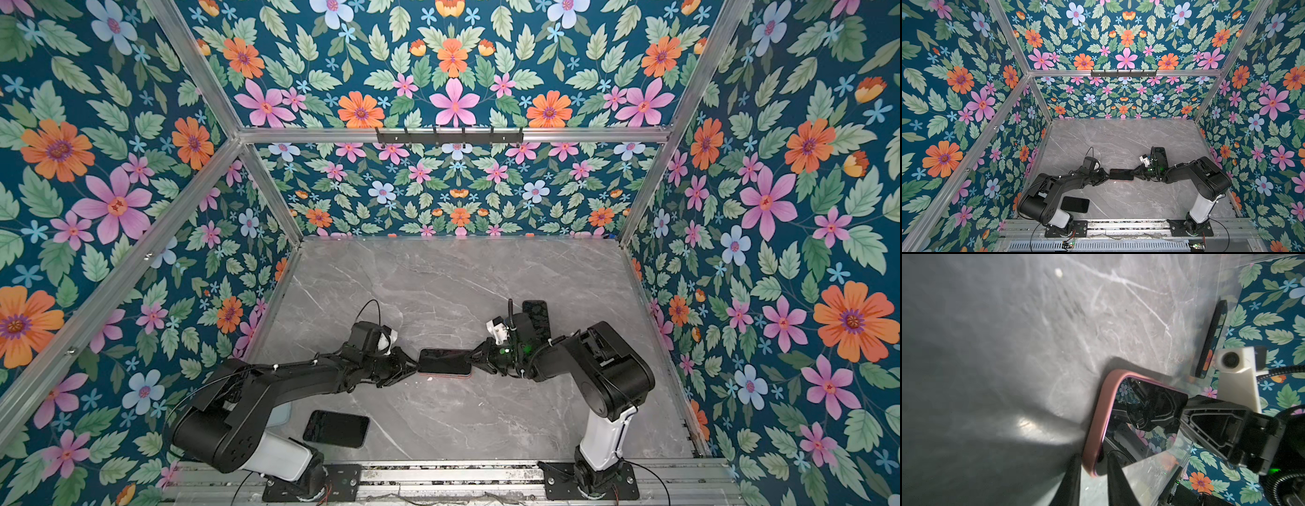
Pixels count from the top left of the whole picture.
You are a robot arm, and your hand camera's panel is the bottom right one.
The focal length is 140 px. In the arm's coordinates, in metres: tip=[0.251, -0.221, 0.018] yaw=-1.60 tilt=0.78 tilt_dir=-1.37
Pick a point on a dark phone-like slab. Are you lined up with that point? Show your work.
Dark phone-like slab: pixel (1212, 337)
Where the gripper would land, going straight down: (1094, 462)
Offset right in the picture: about 0.329 m
Offset up in the picture: about 0.073 m
Picture right, in the arm's axes = (cos(yaw), sin(yaw)) = (cos(-1.60), sin(-1.60)) = (-0.029, -1.000)
Picture up, in the arm's axes = (-sin(yaw), cos(yaw)) = (1.000, -0.029)
Move = offset right * picture right + offset up * picture up = 0.329 * (-0.029, -1.000) + 0.073 * (1.000, -0.029) = (0.063, -0.331) m
Target = tip + move = (0.251, -0.221) + (0.063, -0.331) = (0.314, -0.552) m
Length of the move = sqrt(0.063^2 + (-0.331)^2) = 0.337 m
Lined up (within 0.02 m)? 0.337 >= 0.02, so no
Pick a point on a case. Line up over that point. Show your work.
Case: pixel (1104, 407)
Where the gripper would land, going straight down: (1094, 462)
Offset right in the picture: about 0.010 m
Offset up in the picture: about 0.035 m
Picture right, in the arm's axes = (cos(yaw), sin(yaw)) = (cos(-1.60), sin(-1.60)) = (-0.029, -1.000)
Picture up, in the arm's axes = (-sin(yaw), cos(yaw)) = (1.000, -0.029)
Move = offset right * picture right + offset up * picture up = 0.010 * (-0.029, -1.000) + 0.035 * (1.000, -0.029) = (0.035, -0.011) m
Target = tip + move = (0.251, -0.221) + (0.035, -0.011) = (0.286, -0.232) m
Length of the move = sqrt(0.035^2 + (-0.011)^2) = 0.037 m
Lined up before the move (within 0.02 m)? 0.037 >= 0.02, so no
